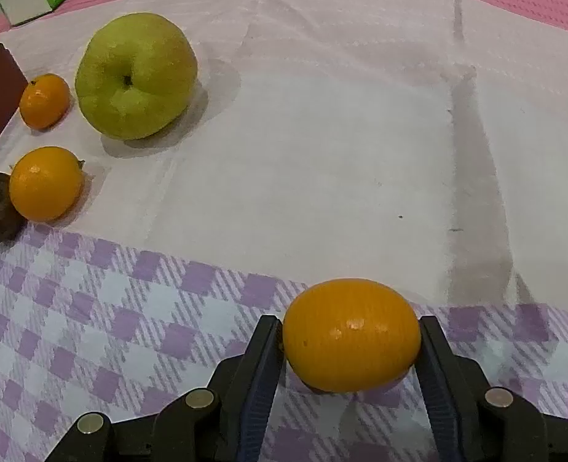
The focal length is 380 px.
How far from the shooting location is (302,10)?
0.231 metres

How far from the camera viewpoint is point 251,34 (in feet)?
0.736

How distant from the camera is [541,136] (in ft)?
0.507

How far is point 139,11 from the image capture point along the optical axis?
0.909 ft

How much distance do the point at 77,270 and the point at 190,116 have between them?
9.7 cm

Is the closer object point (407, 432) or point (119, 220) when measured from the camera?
point (407, 432)

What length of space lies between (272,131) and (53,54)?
25.9cm

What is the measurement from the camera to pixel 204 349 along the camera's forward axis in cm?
13.3

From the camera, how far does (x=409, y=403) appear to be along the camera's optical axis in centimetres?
11.3

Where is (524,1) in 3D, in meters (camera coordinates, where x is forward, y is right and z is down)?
(0.223, 0.190, -0.193)

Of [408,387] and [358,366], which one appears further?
[408,387]

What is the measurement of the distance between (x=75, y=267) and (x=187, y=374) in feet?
0.254

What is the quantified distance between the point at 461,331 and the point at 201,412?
91 mm

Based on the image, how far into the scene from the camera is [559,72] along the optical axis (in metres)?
0.177

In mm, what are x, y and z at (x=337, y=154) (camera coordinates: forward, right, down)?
(165, 23, -34)

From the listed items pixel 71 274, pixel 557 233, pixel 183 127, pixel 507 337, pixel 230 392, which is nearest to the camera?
pixel 230 392

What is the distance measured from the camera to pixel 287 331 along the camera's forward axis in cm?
10.8

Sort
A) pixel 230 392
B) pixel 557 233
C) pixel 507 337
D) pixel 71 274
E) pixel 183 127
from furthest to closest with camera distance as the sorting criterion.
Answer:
pixel 183 127, pixel 71 274, pixel 557 233, pixel 507 337, pixel 230 392

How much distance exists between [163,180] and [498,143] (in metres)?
0.160

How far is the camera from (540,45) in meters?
0.191

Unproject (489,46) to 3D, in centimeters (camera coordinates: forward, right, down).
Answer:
(19.2, 12.5, -11.8)

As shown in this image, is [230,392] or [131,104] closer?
[230,392]

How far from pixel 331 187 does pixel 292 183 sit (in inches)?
0.66
